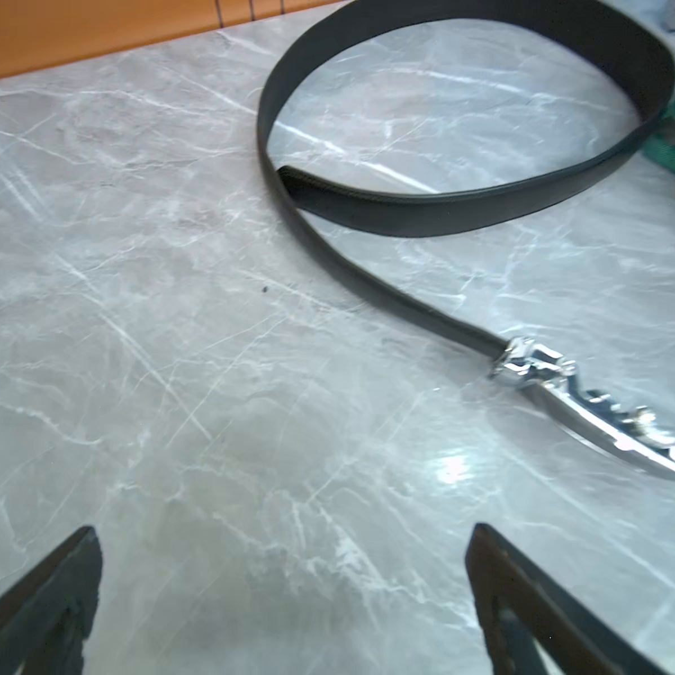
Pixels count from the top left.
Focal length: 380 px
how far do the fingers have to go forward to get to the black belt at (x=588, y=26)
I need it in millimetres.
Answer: 314 millimeters ahead.
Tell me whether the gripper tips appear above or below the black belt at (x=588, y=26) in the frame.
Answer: The gripper tips appear below the black belt at (x=588, y=26) in the frame.
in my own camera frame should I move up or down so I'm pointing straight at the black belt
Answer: Up, in the camera frame.
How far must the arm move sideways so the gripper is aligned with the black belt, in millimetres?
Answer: My estimate is 245 millimeters right.
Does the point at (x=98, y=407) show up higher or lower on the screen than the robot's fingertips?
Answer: The point at (x=98, y=407) is higher in the photo.
